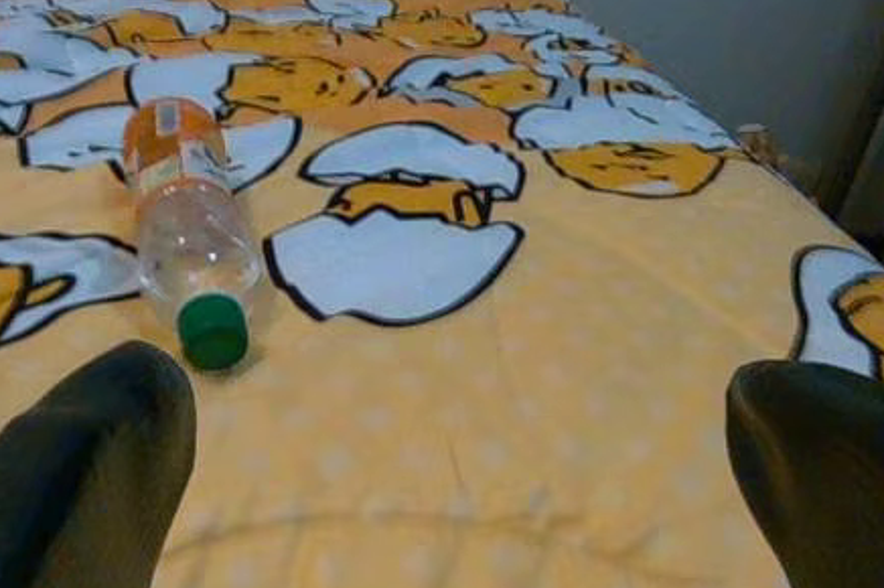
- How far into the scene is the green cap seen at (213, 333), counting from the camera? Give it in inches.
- Approximately 12.4 inches.
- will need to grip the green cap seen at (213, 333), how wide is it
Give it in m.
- Approximately 0.025 meters.
